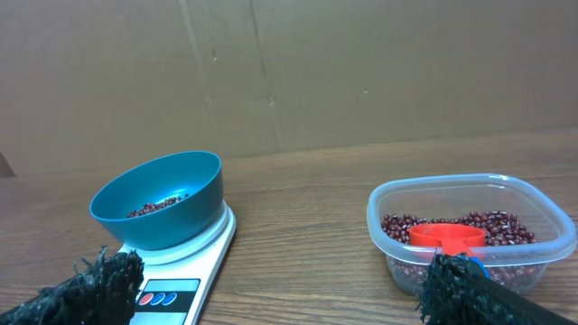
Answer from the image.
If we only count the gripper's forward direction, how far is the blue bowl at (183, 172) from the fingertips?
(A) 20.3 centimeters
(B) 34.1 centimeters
B
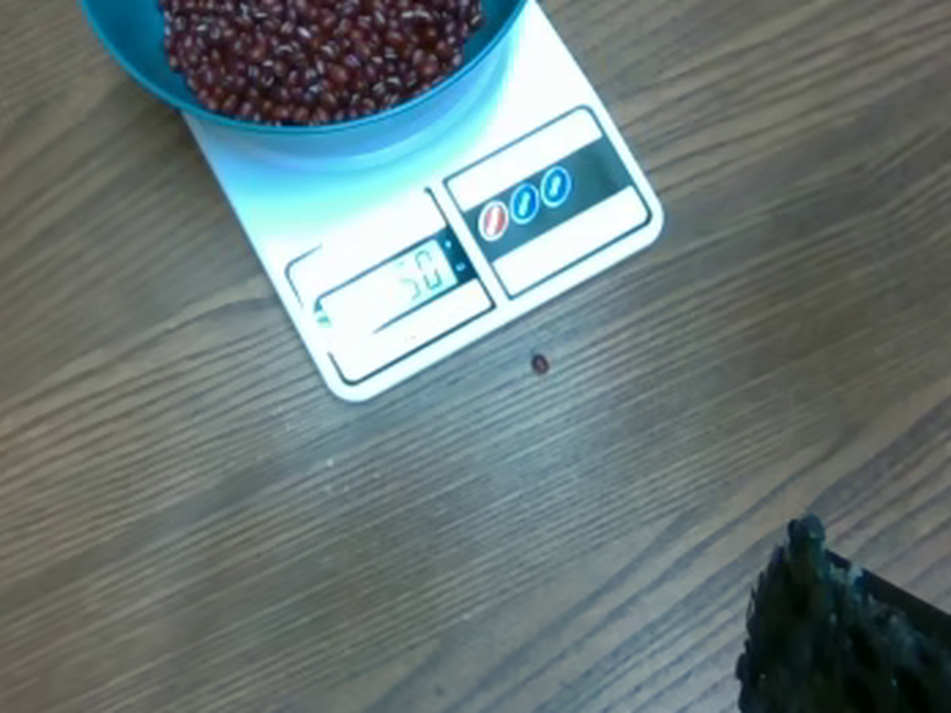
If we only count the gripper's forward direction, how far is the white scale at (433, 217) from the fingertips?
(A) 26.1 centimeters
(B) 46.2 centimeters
A
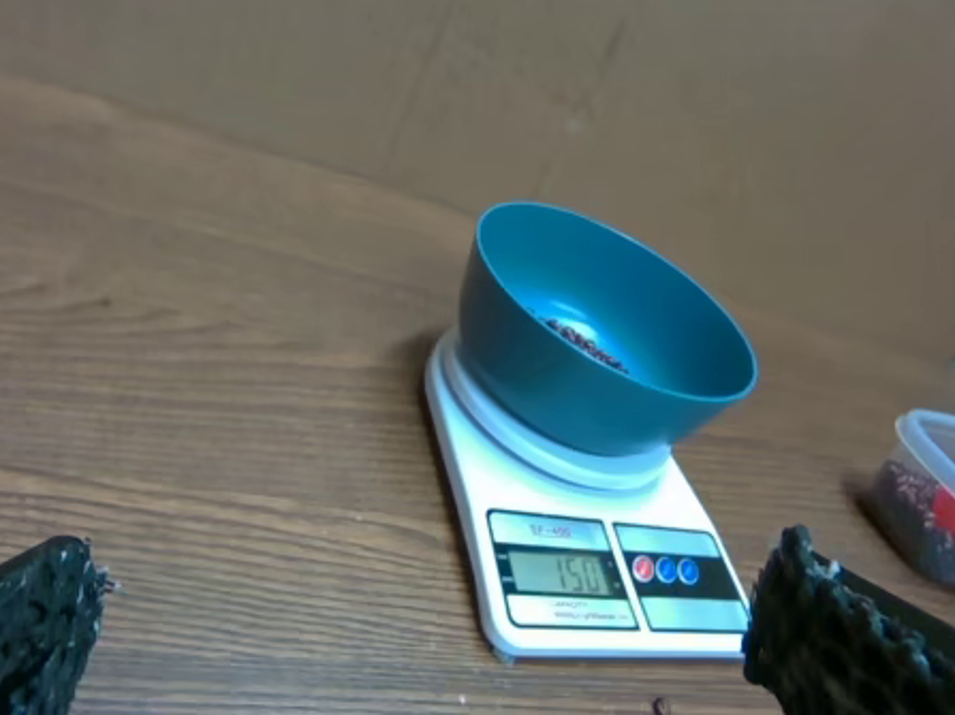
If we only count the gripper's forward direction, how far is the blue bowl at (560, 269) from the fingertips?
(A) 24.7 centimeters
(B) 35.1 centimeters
B
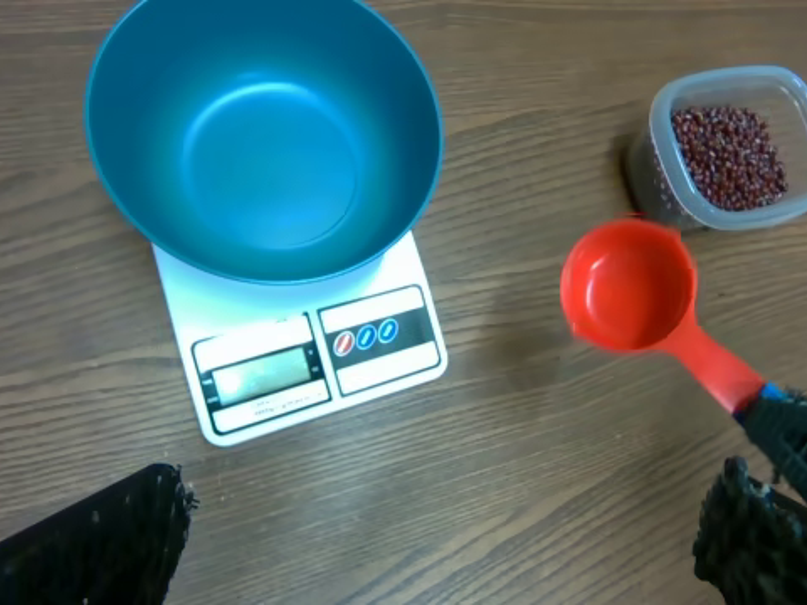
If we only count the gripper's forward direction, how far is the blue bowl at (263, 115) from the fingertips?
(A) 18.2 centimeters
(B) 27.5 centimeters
B
